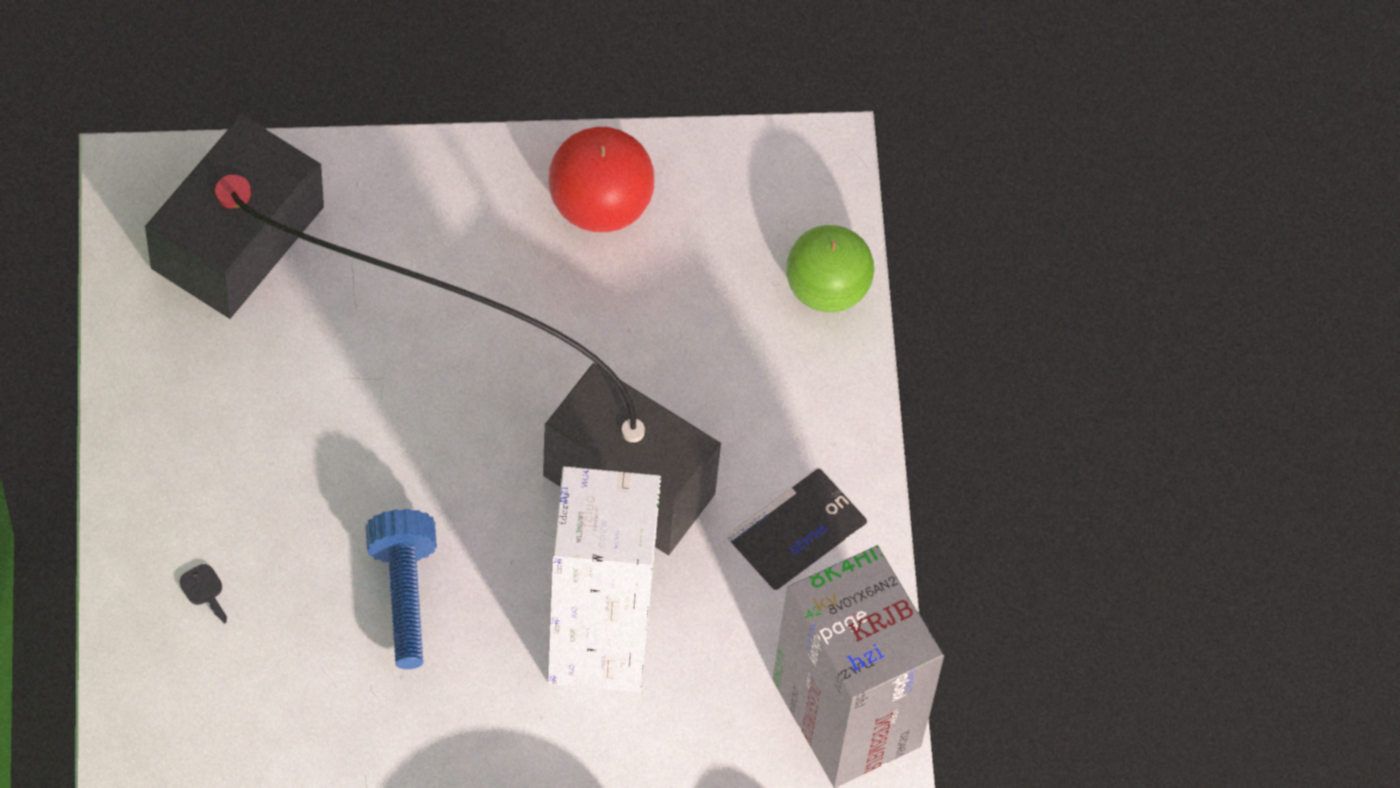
Query: dist the bolt at (402, 554) to the spot at pixel (620, 621)? Tell me briefly.
Result: approx 19 centimetres
Query: Estimate depth: the bolt at (402, 554). Tell me briefly.
Result: Roughly 290 centimetres from the viewpoint.
Query: Camera-to-key at (203, 588) range? Answer in a sentence.
Result: The depth is 291 centimetres.
